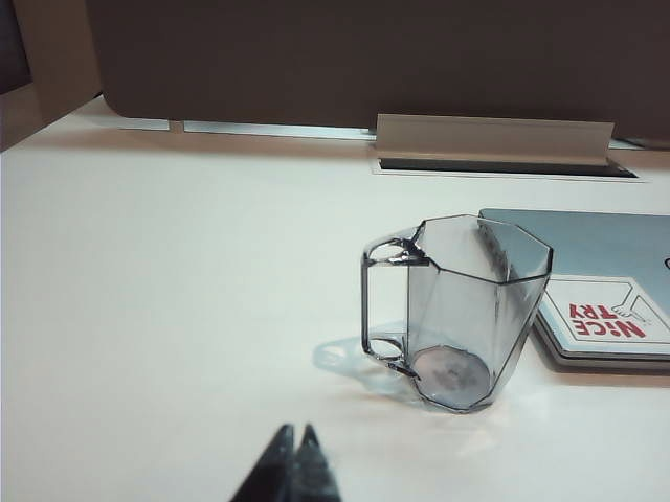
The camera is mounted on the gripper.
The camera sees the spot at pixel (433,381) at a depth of 30 cm.
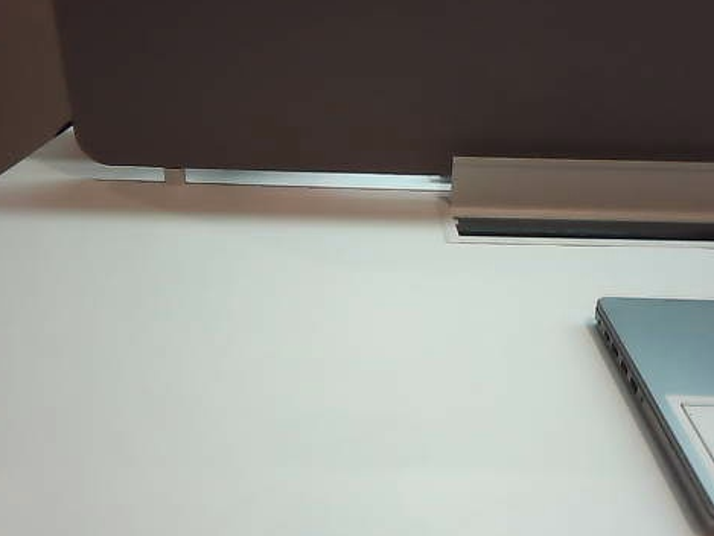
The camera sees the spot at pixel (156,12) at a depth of 71 cm.
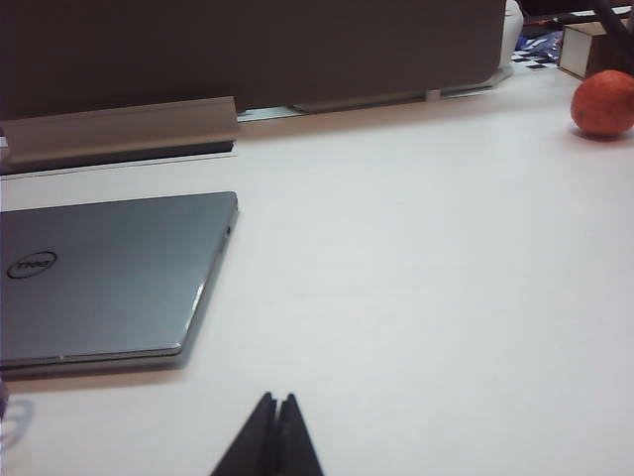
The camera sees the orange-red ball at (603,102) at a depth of 51 cm.
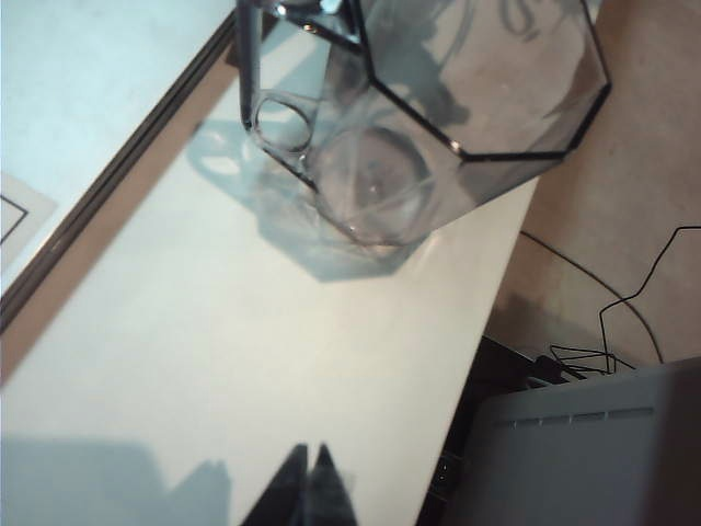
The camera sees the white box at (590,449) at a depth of 54 cm.
